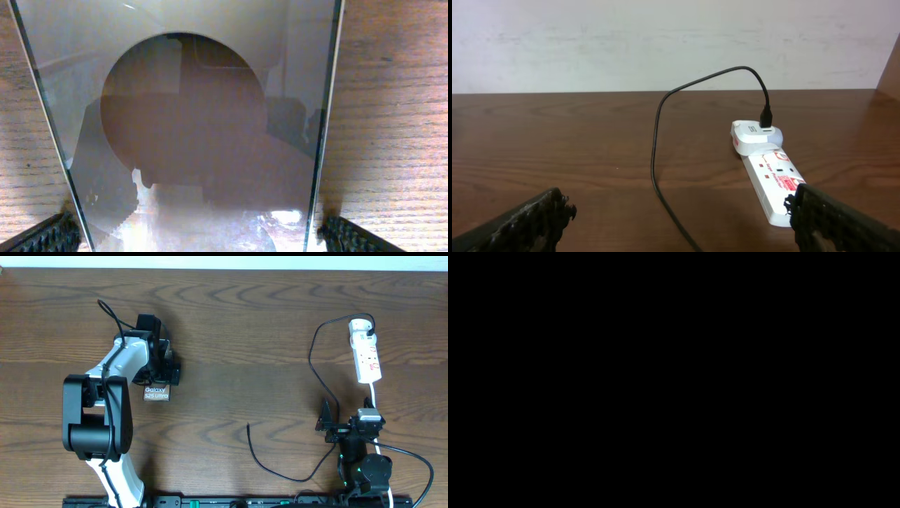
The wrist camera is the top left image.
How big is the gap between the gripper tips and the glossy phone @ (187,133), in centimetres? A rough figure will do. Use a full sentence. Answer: The Euclidean distance from the gripper fingertips to the glossy phone @ (187,133) is 4 cm.
